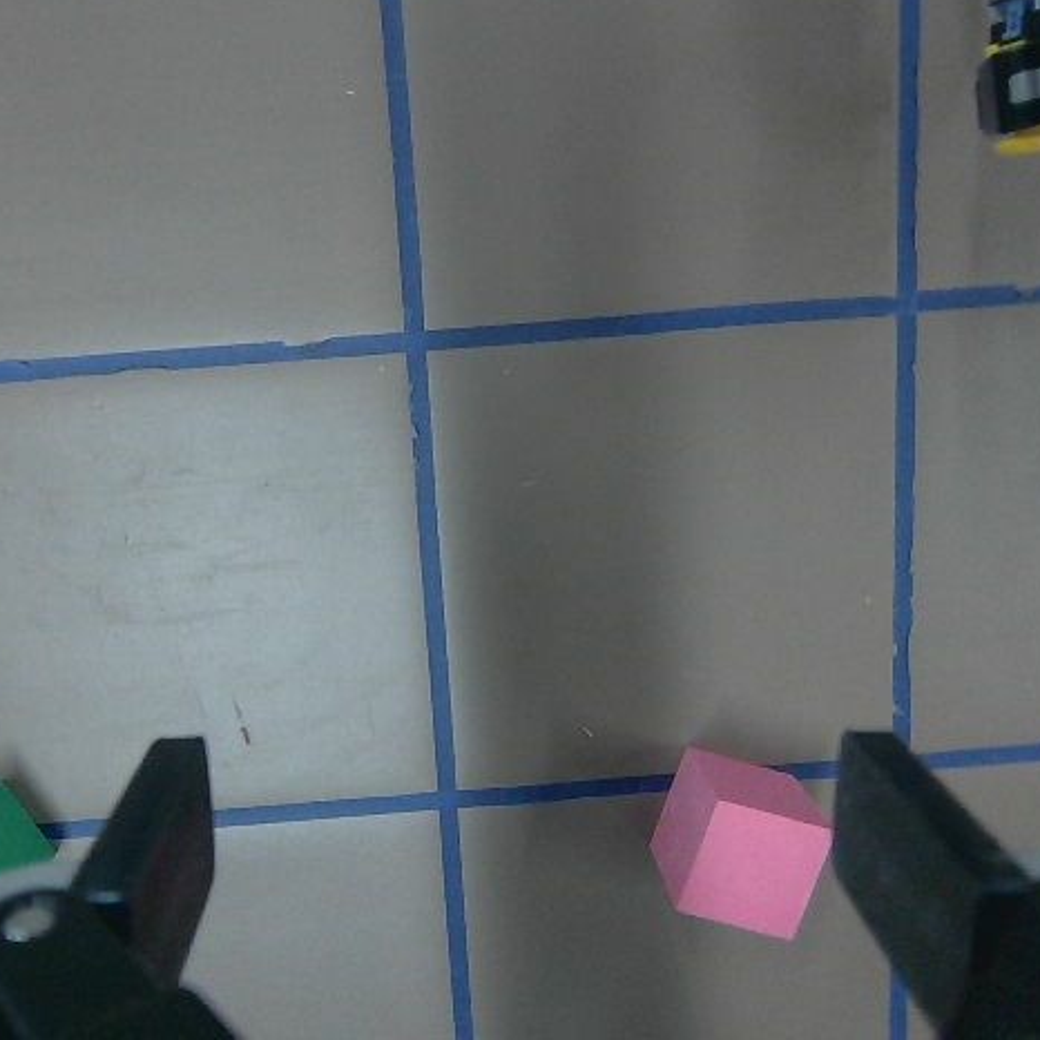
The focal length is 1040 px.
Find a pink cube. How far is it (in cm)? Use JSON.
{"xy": [744, 838], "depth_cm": 48.5}
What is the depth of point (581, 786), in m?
0.545
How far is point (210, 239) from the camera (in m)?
0.490
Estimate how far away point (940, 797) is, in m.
0.122
